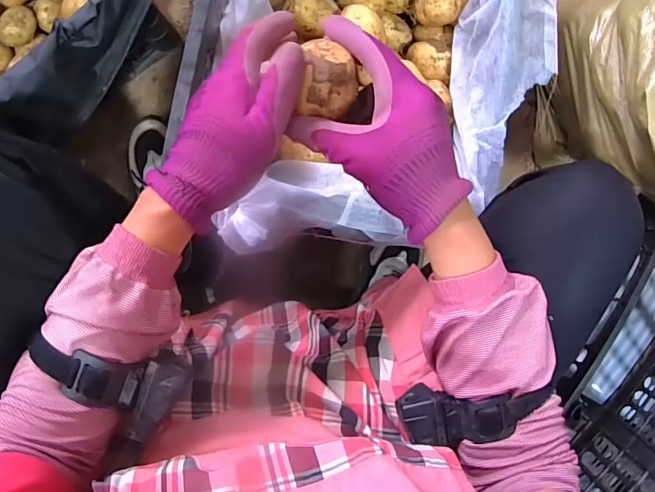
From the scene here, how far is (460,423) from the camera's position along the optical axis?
1.111 ft

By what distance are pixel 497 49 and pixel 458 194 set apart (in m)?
0.253

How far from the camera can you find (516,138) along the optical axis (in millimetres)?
769

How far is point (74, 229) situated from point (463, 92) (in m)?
0.434

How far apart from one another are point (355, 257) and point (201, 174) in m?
0.461

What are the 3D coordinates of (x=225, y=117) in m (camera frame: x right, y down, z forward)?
(-0.064, -0.082, 0.291)

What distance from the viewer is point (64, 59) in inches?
15.54

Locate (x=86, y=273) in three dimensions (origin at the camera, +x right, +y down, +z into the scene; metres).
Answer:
(-0.156, 0.020, 0.282)

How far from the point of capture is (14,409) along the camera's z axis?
0.850 feet

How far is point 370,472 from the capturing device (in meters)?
0.252

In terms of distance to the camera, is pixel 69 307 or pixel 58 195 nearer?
pixel 69 307

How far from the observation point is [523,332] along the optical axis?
0.312 metres

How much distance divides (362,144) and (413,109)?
4.0 centimetres

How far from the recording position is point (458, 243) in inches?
12.26

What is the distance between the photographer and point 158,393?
30.6 centimetres

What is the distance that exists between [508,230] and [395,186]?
0.450ft

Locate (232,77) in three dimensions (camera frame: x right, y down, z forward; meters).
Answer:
(-0.061, -0.112, 0.296)

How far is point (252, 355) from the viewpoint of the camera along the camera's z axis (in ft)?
1.351

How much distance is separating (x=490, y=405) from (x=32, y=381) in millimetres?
325
